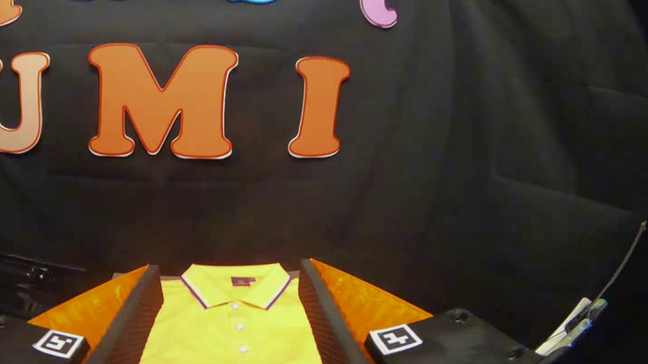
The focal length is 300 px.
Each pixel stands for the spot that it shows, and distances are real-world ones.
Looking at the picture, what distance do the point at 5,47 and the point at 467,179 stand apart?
152.3 cm

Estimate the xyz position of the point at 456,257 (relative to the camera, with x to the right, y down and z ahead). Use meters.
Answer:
(0.530, 0.337, 1.045)

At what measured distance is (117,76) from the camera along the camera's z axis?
531mm

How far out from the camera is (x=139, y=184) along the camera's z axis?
25.33 inches

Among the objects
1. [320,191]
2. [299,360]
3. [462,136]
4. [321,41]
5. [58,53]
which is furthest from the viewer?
[462,136]

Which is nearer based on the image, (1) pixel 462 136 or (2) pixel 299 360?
(2) pixel 299 360

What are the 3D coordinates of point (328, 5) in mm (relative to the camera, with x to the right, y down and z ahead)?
(52, -565, 721)

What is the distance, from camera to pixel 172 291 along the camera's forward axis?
351 mm

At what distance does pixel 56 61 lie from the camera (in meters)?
0.44

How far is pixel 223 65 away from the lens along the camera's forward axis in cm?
64.0

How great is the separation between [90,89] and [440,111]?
1071mm

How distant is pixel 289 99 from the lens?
743mm

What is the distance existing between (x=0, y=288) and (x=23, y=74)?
606mm

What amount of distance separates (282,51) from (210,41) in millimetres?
191

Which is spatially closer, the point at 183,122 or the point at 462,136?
the point at 183,122

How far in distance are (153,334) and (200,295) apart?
10.0 centimetres

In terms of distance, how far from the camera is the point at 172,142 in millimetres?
646

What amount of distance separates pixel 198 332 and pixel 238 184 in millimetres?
515

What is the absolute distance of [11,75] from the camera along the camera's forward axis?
0.39 metres

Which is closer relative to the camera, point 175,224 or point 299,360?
point 299,360

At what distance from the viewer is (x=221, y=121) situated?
0.68 metres

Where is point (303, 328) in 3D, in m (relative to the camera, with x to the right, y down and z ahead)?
(-0.011, 0.208, 0.330)

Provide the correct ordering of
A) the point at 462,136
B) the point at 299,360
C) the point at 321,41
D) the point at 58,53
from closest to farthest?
the point at 299,360 < the point at 58,53 < the point at 321,41 < the point at 462,136
